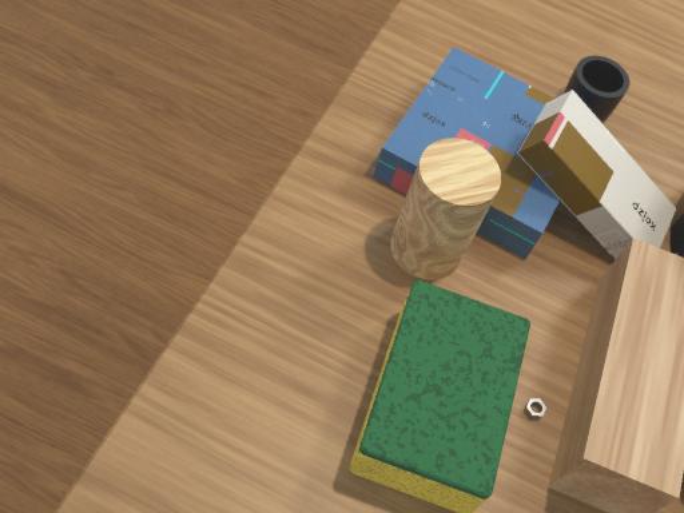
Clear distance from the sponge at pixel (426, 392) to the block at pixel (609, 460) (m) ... 0.035
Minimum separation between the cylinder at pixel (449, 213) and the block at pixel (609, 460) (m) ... 0.081
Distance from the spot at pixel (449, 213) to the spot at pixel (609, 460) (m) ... 0.142
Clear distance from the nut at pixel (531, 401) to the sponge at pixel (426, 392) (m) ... 0.014
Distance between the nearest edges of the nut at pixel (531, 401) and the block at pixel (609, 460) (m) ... 0.012
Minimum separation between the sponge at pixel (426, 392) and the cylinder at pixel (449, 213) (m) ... 0.024
